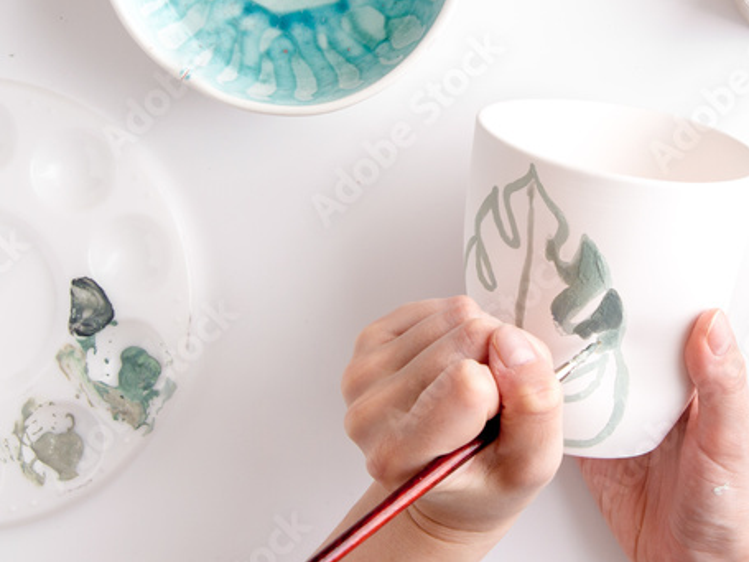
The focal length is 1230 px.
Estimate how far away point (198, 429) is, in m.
0.444
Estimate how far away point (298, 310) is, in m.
0.446
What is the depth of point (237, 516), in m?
0.444
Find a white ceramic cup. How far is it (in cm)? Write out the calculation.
Location: (608, 251)
Edge pixels: (578, 103), (644, 452)
Size in pixels = sqrt((644 - 578)^2 + (452 - 103)^2) = 355 px
True size: about 10.1 cm
Depth = focal length * true size / size in pixels = 1230 * 10.1 / 355 = 35.0 cm
